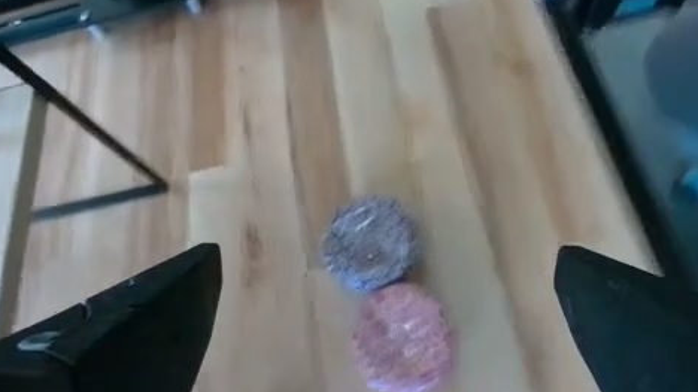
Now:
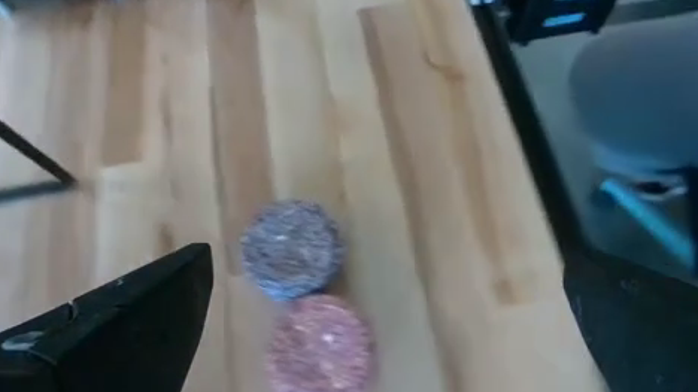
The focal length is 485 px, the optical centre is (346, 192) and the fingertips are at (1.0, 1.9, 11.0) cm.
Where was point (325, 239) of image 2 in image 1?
[401, 232]
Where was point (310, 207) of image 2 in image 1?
[386, 203]
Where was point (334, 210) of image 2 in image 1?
[409, 205]
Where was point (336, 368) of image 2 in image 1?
[418, 355]
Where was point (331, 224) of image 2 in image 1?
[407, 218]
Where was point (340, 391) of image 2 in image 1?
[423, 377]
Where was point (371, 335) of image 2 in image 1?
[451, 324]
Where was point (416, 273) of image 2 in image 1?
[493, 263]
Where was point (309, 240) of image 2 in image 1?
[386, 234]
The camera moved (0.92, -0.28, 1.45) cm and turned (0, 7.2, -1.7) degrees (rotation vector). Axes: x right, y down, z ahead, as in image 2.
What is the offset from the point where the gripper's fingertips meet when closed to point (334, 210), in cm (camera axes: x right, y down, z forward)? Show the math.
In image 1: (409, 205)
Lens distortion: small
With the camera's turn undone = (409, 205) rotated by (0, -7.2, 1.7) degrees = (347, 206)
Shift in x = 347 - 334 = 13 px
Pixels from centre = 347 - 346 = 1 px
Depth = (focal length × move right - pixels from centre × move ahead) / shift = (485 × 0.92 - 1 × 1.45) / 13 = (446.2 - 1.45) / 13 = 444.75 / 13 = 34.2 cm
Right of the camera = (x - centre x) × depth / focal length = (334 - 346) × 34.2 / 485 = -0.8 cm
Down from the camera = (y - centre y) × depth / focal length = (210 - 192) × 34.2 / 485 = 1.3 cm
From the fingertips = (right, down, depth) - fingertips = (-0.8, 1.3, 34.2) - (1.0, 1.9, 11.0) = (-1.8, -0.6, 23.2) cm
If I closed now, would that point be between the fingertips? no
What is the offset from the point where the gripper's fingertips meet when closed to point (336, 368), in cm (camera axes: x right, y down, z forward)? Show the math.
In image 1: (418, 355)
Lens distortion: small
With the camera's turn undone = (418, 355) rotated by (0, -7.2, 1.7) degrees = (352, 355)
Shift in x = 352 - 336 = 16 px
Pixels from centre = 352 - 346 = 6 px
Depth = (focal length × move right - pixels from centre × move ahead) / shift = (485 × 0.92 - 6 × 1.45) / 16 = (446.2 - 8.7) / 16 = 437.5 / 16 = 27.3 cm
Right of the camera = (x - centre x) × depth / focal length = (336 - 346) × 27.3 / 485 = -0.6 cm
Down from the camera = (y - centre y) × depth / focal length = (368 - 192) × 27.3 / 485 = 9.9 cm
From the fingertips = (right, down, depth) - fingertips = (-0.6, 9.9, 27.3) - (1.0, 1.9, 11.0) = (-1.6, 8.0, 16.3) cm
If I closed now, would that point be between the fingertips? no
